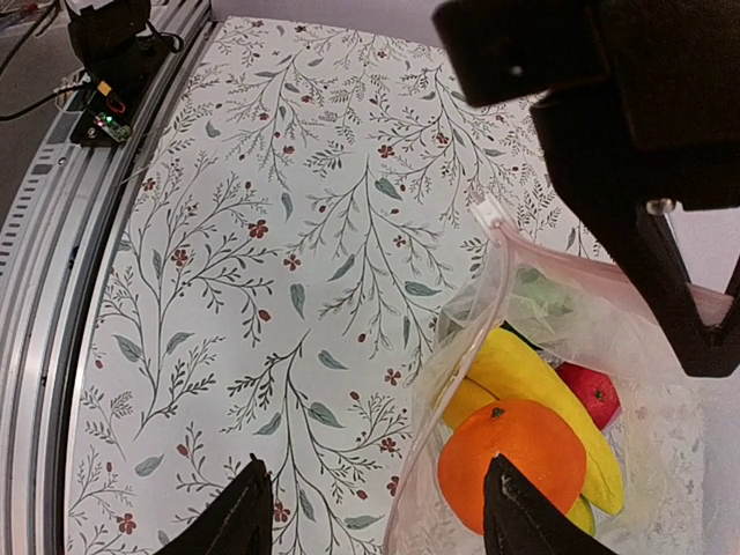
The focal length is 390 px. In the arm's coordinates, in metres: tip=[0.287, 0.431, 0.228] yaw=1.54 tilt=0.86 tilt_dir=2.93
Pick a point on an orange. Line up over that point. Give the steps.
Orange: at (517, 428)
Spot straight below the gripper: (319, 447)
Error right in the picture: about 0.088 m
Error up in the picture: about 0.010 m
Picture right, in the arm's axes = (cos(yaw), sin(yaw)) = (cos(1.54), sin(1.54)) = (0.031, 1.000)
Picture up, in the arm's axes = (-sin(yaw), cos(yaw)) = (-1.000, 0.031)
Move = error right * picture right + error up * picture up = 0.088 * (0.031, 1.000) + 0.010 * (-1.000, 0.031) = (-0.007, 0.088) m
Goal = tip + move = (0.287, 0.431) + (-0.007, 0.088) = (0.280, 0.519) m
Length of the move = sqrt((-0.007)^2 + 0.088^2) = 0.088 m
Already lined up (within 0.02 m)? 0.088 >= 0.02, so no
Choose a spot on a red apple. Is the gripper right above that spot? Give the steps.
Red apple: at (592, 386)
Spot straight below the gripper: (319, 447)
Error right in the picture: about 0.214 m
Error up in the picture: about 0.034 m
Picture right, in the arm's axes = (cos(yaw), sin(yaw)) = (cos(1.54), sin(1.54)) = (0.031, 1.000)
Picture up, in the arm's axes = (-sin(yaw), cos(yaw)) = (-1.000, 0.031)
Move = error right * picture right + error up * picture up = 0.214 * (0.031, 1.000) + 0.034 * (-1.000, 0.031) = (-0.027, 0.215) m
Goal = tip + move = (0.287, 0.431) + (-0.027, 0.215) = (0.260, 0.646) m
Length of the move = sqrt((-0.027)^2 + 0.215^2) = 0.217 m
Lined up (within 0.02 m)? 0.217 >= 0.02, so no
